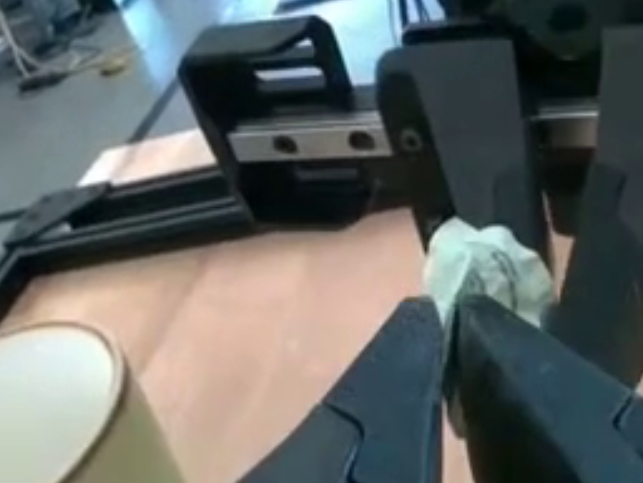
Question: What's the camera depth reading for point x=478, y=454? (in cm)
Answer: 9.7 cm

Question: Could you estimate how far point x=531, y=66 is from the camera? (in cm)
Answer: 17.2 cm

Question: What's the front-to-back distance from point x=360, y=177 to point x=217, y=177, relative to the camera? (in cm)
Answer: 34.3 cm

Question: how far is it point x=217, y=177 to point x=619, y=313
(in cm)
Answer: 45.0 cm

Question: Point x=619, y=313 is less than 20 cm from camera, true?
Answer: yep

